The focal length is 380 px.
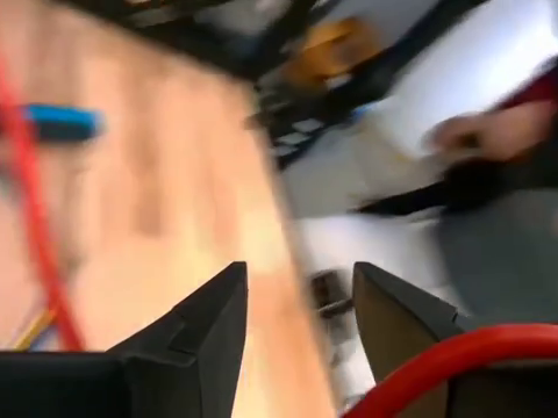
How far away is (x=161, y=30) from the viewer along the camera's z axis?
0.60 m

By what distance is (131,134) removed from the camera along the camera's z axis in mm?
460

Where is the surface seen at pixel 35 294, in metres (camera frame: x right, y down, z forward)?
(-0.198, 0.069, 0.291)

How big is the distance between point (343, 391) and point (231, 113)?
1.476 ft

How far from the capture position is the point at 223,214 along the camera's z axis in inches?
19.06

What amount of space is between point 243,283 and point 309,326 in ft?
1.33

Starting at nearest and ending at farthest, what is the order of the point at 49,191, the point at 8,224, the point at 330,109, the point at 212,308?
the point at 212,308 < the point at 8,224 < the point at 49,191 < the point at 330,109

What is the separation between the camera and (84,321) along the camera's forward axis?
0.30 metres

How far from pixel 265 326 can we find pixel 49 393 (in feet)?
1.34

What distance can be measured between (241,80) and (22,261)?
518 millimetres

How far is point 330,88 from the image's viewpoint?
0.83 meters

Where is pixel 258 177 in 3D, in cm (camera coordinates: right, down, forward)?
(-3.2, -4.9, 58.0)

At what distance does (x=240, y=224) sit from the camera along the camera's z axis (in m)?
0.49

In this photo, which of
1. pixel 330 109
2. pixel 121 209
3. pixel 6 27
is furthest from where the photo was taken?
pixel 330 109

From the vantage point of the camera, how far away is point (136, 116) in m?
0.48

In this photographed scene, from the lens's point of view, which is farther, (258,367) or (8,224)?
(258,367)

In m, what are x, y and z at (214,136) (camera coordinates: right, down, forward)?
(-0.098, -0.110, 0.565)

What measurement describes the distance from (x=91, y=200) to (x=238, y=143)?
0.28m

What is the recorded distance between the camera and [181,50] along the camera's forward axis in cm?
62.4

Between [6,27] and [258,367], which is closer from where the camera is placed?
[258,367]

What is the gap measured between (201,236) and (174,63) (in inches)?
12.90

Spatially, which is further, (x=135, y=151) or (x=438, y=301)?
(x=135, y=151)

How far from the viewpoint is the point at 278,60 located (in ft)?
2.35
